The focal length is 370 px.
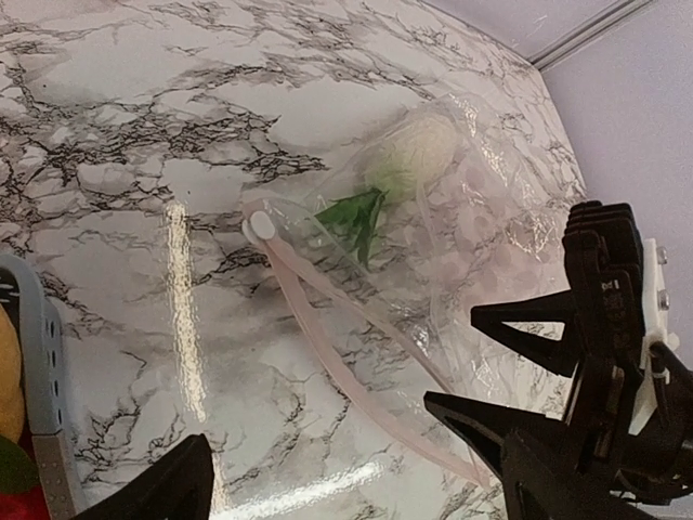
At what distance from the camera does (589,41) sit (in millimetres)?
551

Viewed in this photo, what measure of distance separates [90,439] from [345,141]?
287 mm

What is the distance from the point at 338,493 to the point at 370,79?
0.365m

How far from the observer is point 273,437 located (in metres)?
0.210

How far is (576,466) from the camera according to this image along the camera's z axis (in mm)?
112

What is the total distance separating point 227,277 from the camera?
22.1 centimetres

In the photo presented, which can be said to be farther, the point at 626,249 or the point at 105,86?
the point at 105,86

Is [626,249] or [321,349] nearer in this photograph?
[626,249]

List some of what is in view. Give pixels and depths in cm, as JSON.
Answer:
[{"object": "bag", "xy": [475, 217], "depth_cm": 36.5}]

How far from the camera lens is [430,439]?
27.0 centimetres

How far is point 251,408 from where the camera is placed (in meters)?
0.208

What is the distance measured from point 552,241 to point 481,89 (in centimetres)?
23.4

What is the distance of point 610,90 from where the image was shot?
543 millimetres

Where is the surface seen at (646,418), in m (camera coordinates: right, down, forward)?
(0.129, 0.066, 0.115)

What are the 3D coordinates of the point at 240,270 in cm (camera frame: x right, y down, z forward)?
(-7.2, 0.2, 22.6)

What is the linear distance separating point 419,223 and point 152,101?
240 mm

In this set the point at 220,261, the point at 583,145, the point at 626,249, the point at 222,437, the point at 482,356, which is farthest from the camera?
the point at 583,145

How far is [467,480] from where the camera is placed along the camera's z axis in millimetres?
279
